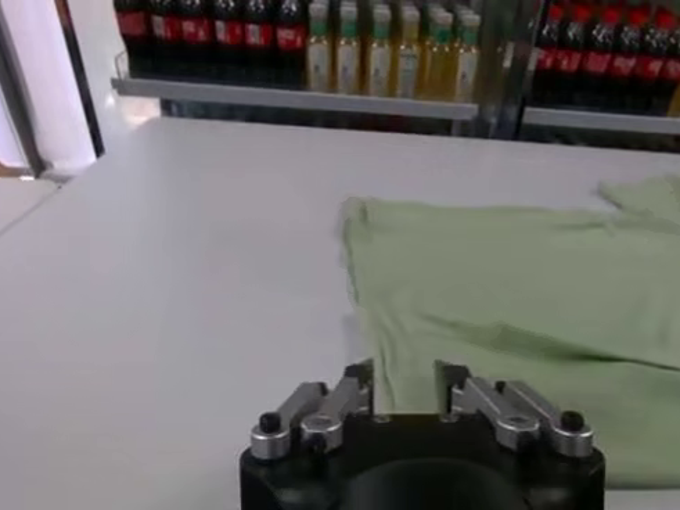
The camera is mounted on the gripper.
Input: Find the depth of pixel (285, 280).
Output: ~397 mm
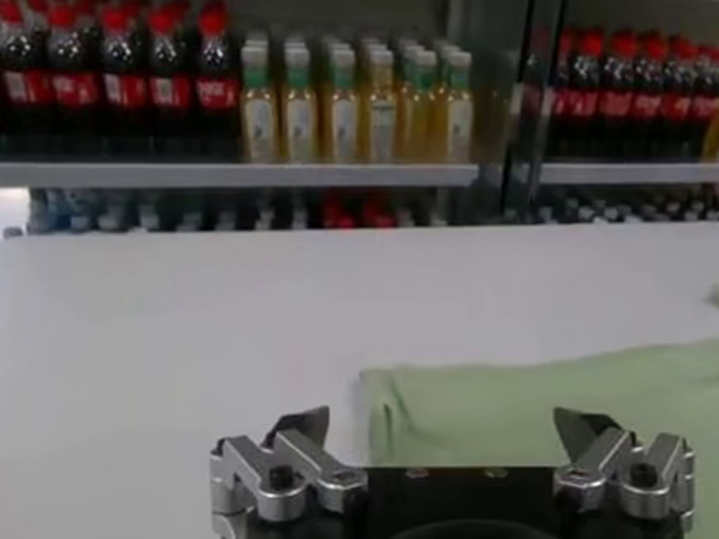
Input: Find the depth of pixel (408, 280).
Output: ~474 mm
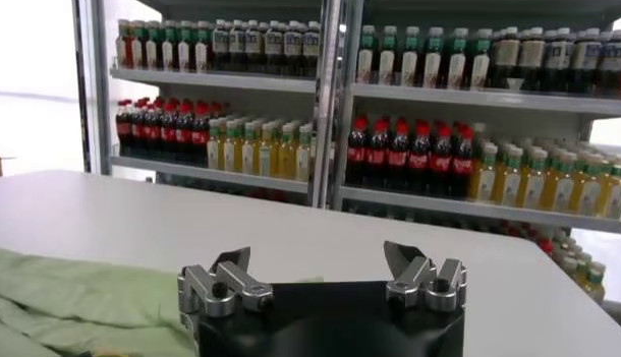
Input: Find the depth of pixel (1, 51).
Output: ~2282 mm
